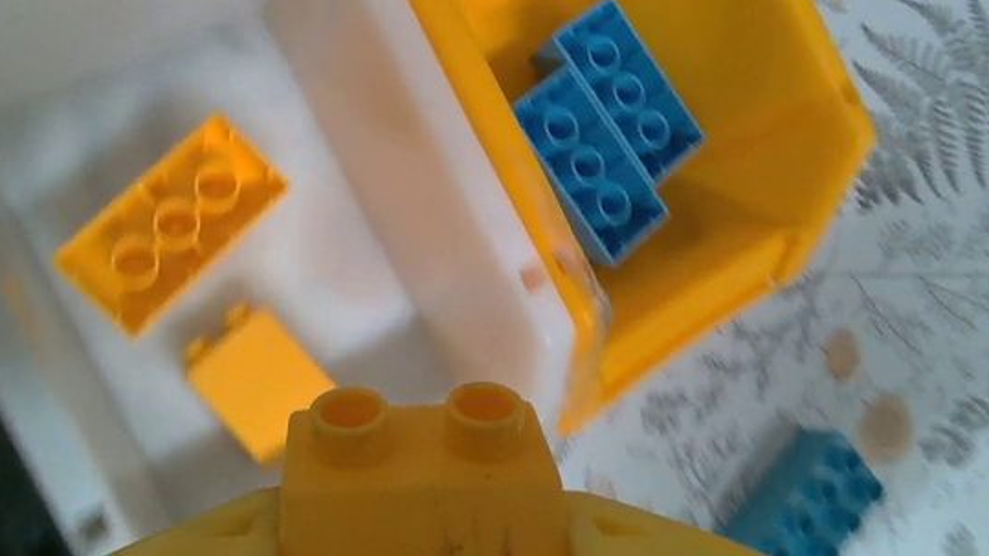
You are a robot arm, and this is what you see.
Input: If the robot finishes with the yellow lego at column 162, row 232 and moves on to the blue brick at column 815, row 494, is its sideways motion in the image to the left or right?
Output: Right
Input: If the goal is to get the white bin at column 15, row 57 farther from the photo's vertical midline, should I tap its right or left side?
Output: Right
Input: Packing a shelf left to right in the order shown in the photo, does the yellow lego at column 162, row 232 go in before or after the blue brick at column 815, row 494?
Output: Before
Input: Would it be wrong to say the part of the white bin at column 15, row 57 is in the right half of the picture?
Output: Yes
